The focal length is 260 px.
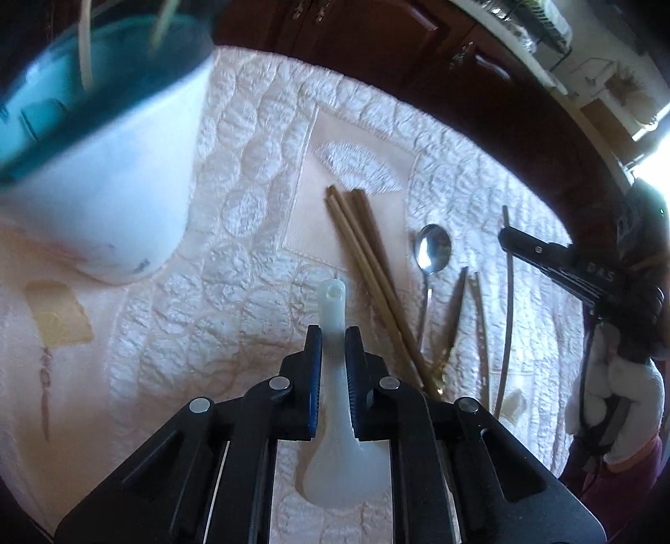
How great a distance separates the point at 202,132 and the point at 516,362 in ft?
1.186

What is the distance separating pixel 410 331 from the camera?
0.161 metres

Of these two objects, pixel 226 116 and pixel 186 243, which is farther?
pixel 226 116

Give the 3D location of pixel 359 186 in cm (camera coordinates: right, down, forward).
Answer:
(2.3, -7.2, 20.4)

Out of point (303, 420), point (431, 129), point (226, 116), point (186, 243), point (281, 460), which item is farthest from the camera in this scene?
point (431, 129)

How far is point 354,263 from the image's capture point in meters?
0.177

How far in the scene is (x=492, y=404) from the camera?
0.583 feet

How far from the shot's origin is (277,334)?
5.54 inches

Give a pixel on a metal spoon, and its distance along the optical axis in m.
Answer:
(431, 247), 0.198 m

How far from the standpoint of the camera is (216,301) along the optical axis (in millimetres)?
134

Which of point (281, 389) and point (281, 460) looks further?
point (281, 460)

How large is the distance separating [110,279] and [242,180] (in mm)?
111

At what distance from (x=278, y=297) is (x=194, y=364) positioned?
63 mm

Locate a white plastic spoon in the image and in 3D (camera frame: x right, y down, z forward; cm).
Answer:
[341,456], at (0.6, 10.4, 12.0)

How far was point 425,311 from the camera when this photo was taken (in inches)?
7.43

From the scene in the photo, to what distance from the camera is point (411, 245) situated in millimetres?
204

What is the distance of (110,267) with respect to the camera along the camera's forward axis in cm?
9.2

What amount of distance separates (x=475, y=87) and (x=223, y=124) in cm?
80.7

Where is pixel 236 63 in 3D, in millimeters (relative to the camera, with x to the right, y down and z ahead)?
(-79, -176, 151)
